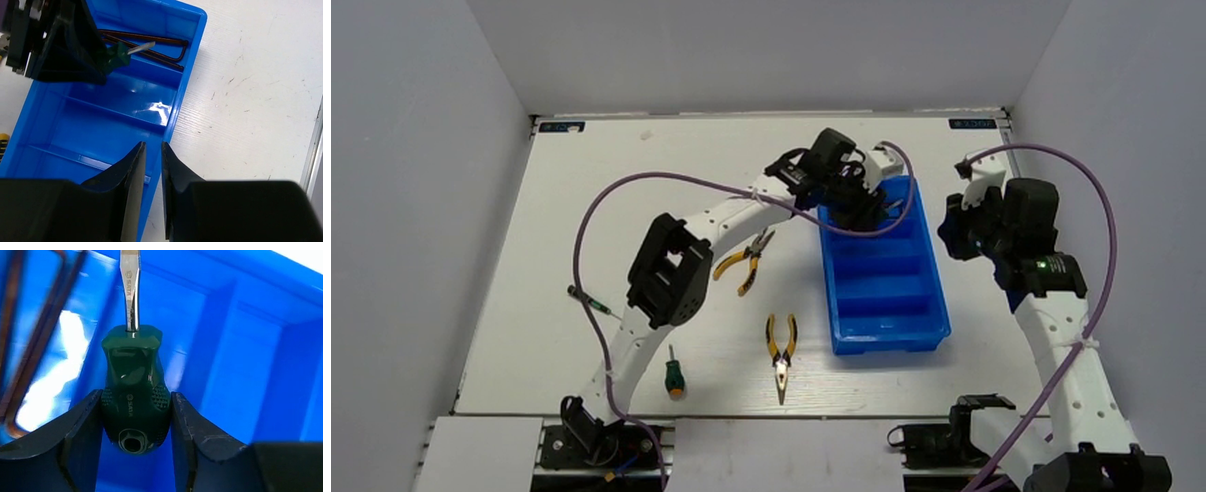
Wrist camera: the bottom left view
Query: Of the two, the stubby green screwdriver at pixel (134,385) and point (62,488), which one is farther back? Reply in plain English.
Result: Ranking the stubby green screwdriver at pixel (134,385) and point (62,488) by depth, the farther comes out as the stubby green screwdriver at pixel (134,385).
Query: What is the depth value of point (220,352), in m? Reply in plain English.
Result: In camera coordinates, point (220,352) has a depth of 0.197 metres.
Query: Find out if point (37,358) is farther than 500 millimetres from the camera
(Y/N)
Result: N
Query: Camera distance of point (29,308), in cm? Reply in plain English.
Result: Looking through the camera, point (29,308) is about 20.6 centimetres away.
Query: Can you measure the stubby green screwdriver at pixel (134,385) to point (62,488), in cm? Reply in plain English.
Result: distance from the stubby green screwdriver at pixel (134,385) to point (62,488) is roughly 5.0 centimetres
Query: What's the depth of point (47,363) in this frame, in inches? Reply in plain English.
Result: Point (47,363) lies at roughly 8.2 inches from the camera.
